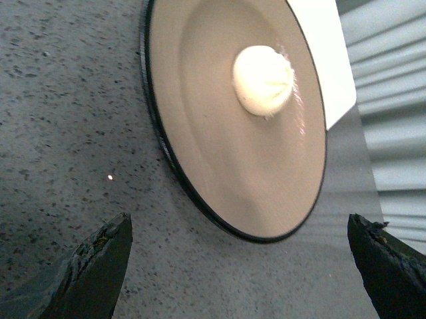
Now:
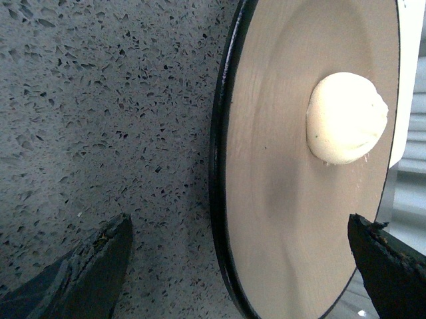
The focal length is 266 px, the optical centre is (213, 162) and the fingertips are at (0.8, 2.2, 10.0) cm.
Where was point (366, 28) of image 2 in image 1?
[260, 11]
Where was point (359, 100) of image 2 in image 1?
[264, 63]
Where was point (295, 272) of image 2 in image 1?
[261, 201]
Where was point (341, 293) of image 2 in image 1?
[309, 212]
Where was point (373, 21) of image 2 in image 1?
[264, 4]
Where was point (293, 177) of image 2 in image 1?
[239, 134]
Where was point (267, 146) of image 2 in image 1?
[206, 115]
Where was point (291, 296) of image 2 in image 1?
[260, 216]
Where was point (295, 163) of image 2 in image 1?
[238, 124]
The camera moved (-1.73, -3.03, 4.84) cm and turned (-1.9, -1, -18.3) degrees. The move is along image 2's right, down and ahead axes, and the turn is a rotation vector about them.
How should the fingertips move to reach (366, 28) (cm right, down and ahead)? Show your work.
Match in image 1: (260, 11)
Lens distortion: small
Corrected for the turn = (260, 11) rotated by (1.9, 1, 18.3) degrees = (313, 22)
Disparity in x = 313 - 366 = -53 px
Pixels from centre = 313 - 213 = 100 px
Depth = (focal length * move right - pixels from centre * move ahead) / disparity = (266 * (-1.73) - 100 * 4.84) / (-53) = (-460.18 - 484) / (-53) = -944.18 / (-53) = 17.8 cm
Right of the camera: about 10.4 cm
Down from the camera: about -9.1 cm
From the fingertips = (right, down, depth) - fingertips = (10.4, -9.1, 17.8) - (0.8, 2.2, 10.0) = (9.6, -11.3, 7.8) cm
Between the fingers? no
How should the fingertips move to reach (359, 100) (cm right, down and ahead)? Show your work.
Match in image 1: (264, 63)
Lens distortion: small
Corrected for the turn = (264, 63) rotated by (1.9, 1, 18.3) degrees = (300, 75)
Disparity in x = 300 - 359 = -59 px
Pixels from centre = 300 - 213 = 87 px
Depth = (focal length * move right - pixels from centre * move ahead) / disparity = (266 * (-1.73) - 87 * 4.84) / (-59) = (-460.18 - 421.08) / (-59) = -881.26 / (-59) = 14.9 cm
Right of the camera: about 8.3 cm
Down from the camera: about -3.6 cm
From the fingertips = (right, down, depth) - fingertips = (8.3, -3.6, 14.9) - (0.8, 2.2, 10.0) = (7.5, -5.8, 4.9) cm
Between the fingers? no
